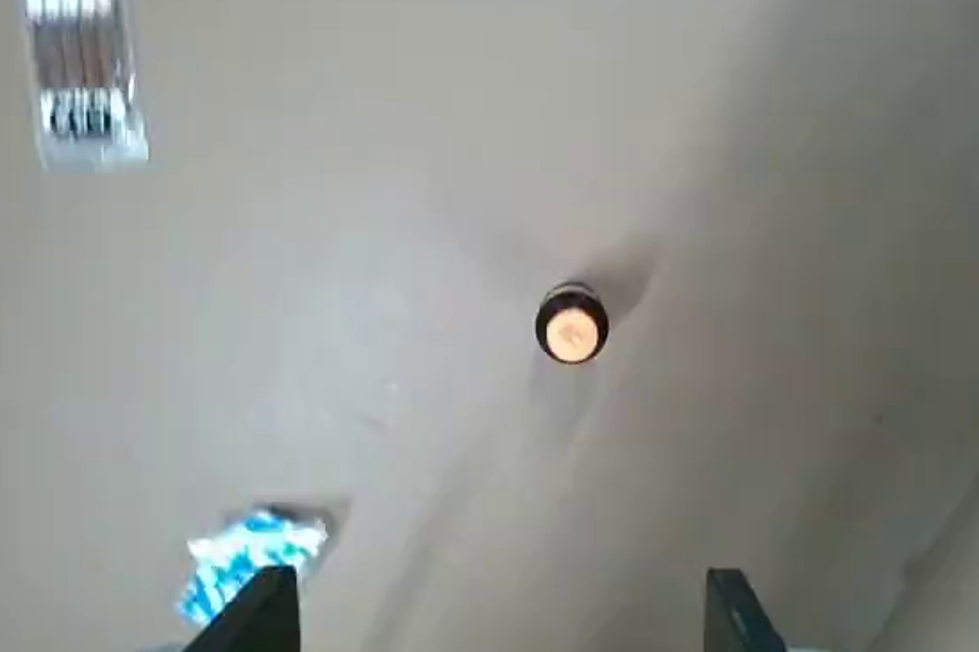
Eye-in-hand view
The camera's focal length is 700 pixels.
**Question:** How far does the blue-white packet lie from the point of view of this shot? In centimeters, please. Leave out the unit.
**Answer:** 51.4

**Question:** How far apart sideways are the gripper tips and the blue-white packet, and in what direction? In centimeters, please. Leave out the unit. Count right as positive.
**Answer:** -20.3

